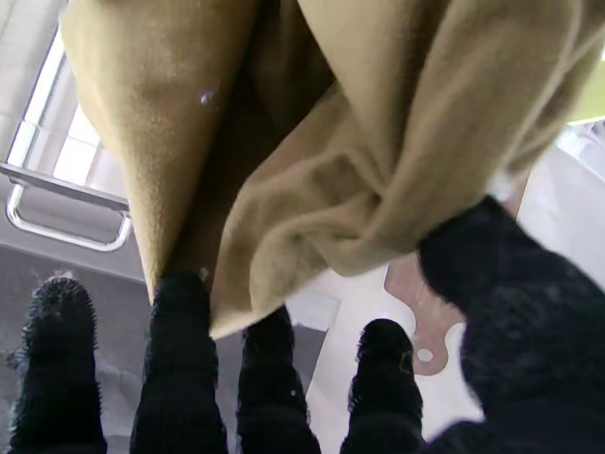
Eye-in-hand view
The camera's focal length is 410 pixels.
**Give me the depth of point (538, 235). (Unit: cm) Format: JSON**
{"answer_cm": 51.2}

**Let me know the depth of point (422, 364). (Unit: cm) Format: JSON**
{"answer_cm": 44.7}

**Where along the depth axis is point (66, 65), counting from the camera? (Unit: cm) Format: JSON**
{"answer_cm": 30.5}

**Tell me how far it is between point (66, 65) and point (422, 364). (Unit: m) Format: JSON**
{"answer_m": 0.439}

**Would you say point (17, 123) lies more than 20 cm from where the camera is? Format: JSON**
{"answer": true}

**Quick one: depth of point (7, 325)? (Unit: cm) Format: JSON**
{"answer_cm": 28.3}

